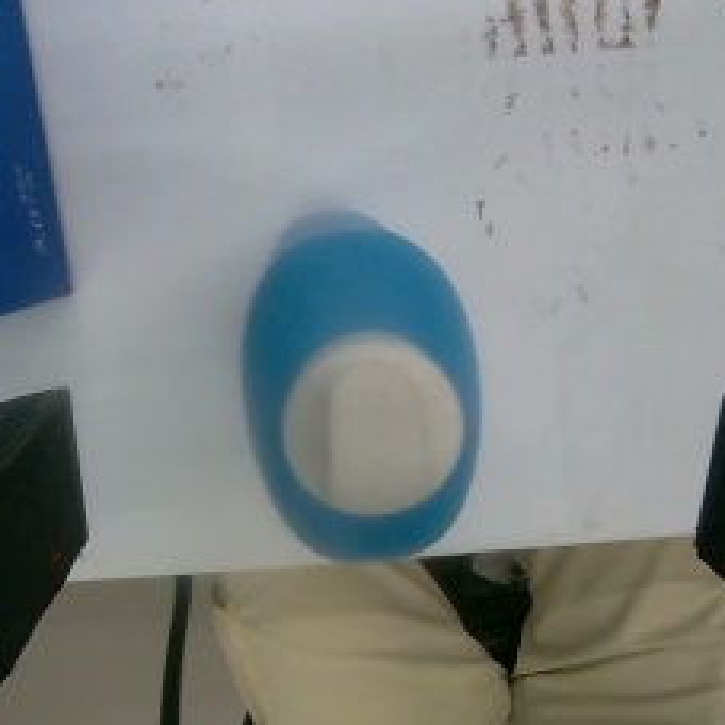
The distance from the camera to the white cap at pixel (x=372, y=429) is 11.3 centimeters.
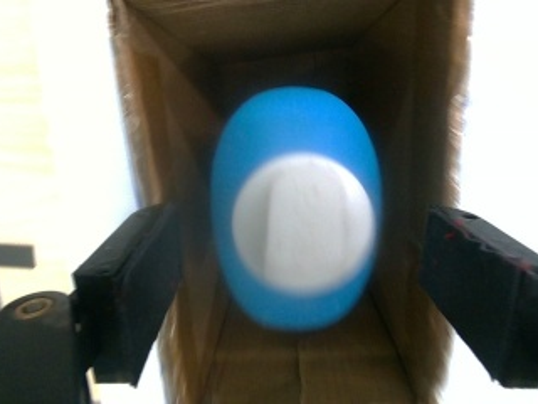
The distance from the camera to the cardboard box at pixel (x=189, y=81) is 17.5 centimeters.
